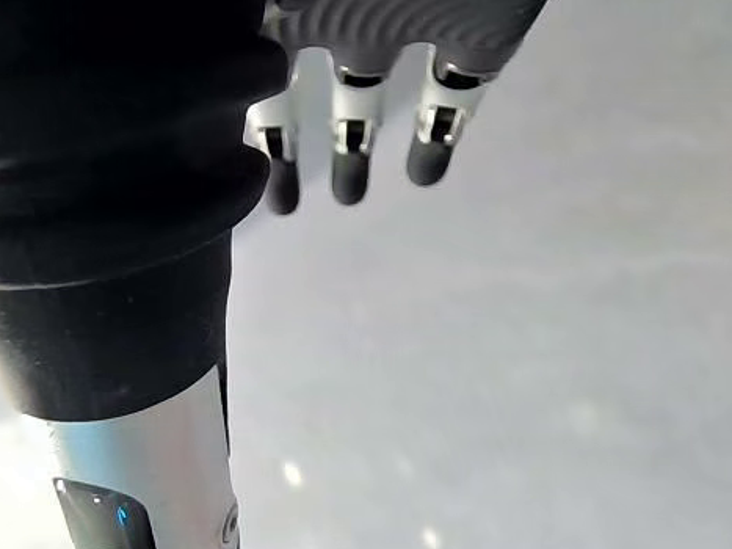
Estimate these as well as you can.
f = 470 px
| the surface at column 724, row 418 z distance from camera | 33 cm |
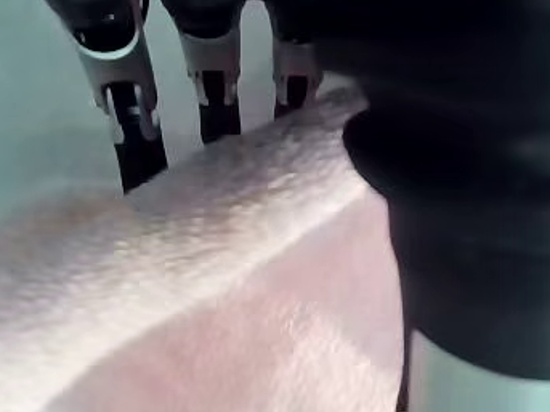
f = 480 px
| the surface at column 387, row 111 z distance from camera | 7 cm |
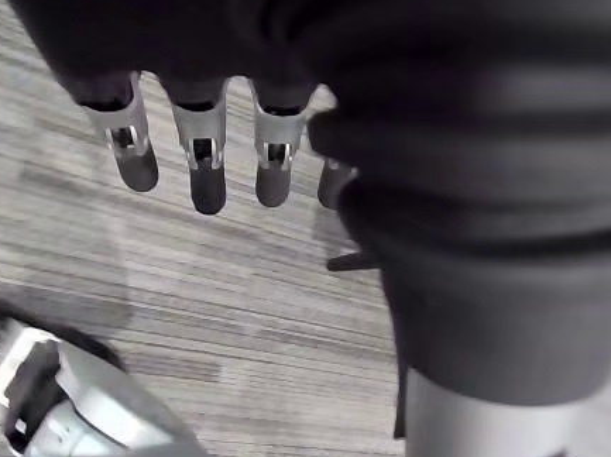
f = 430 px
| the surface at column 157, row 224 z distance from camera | 56 cm |
